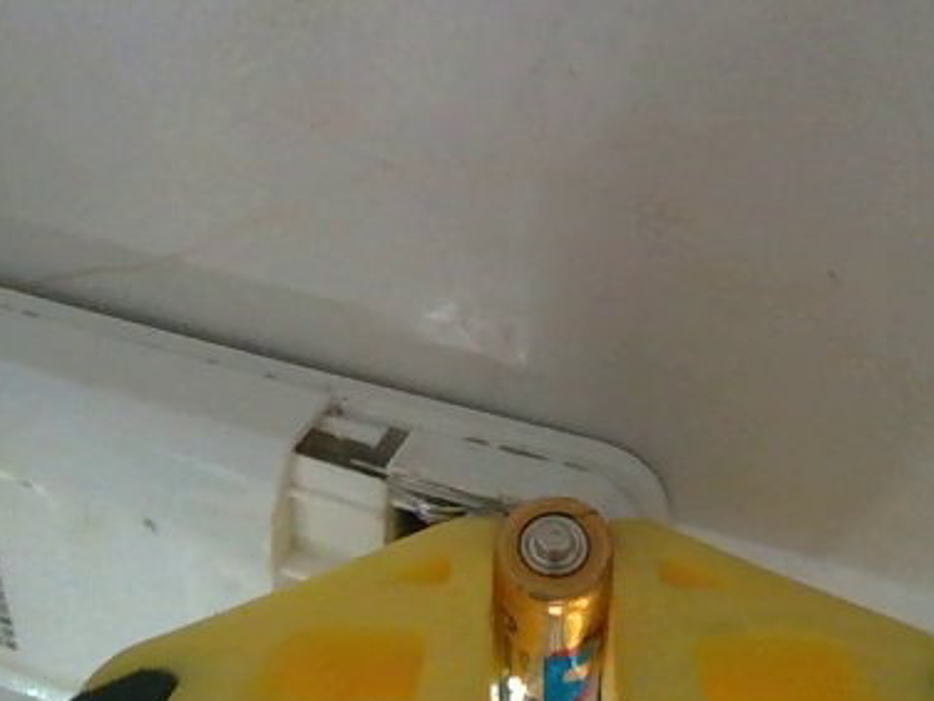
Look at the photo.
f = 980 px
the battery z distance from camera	3 in
